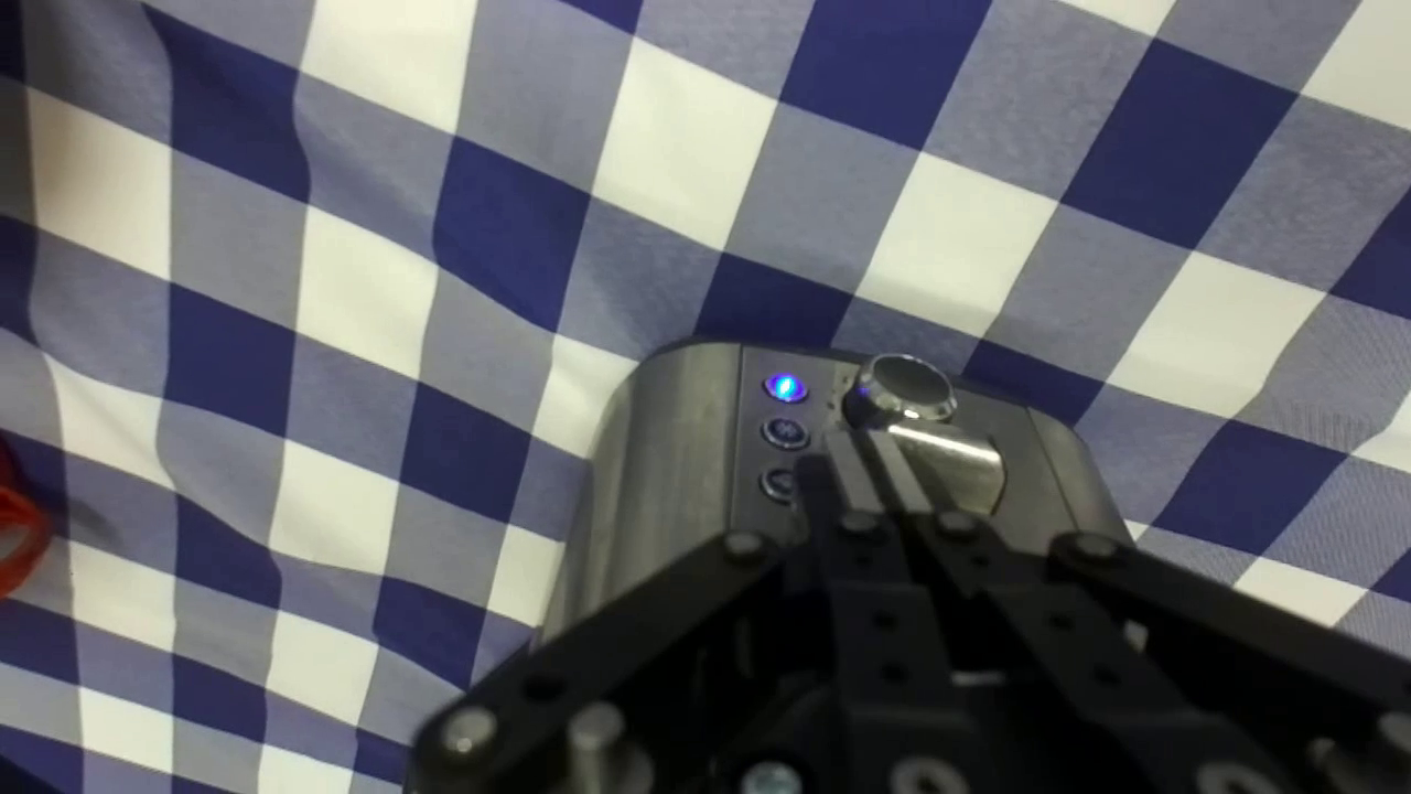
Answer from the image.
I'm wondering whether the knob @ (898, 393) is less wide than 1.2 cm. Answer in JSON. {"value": false}
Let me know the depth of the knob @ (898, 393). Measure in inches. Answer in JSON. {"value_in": 7.8}
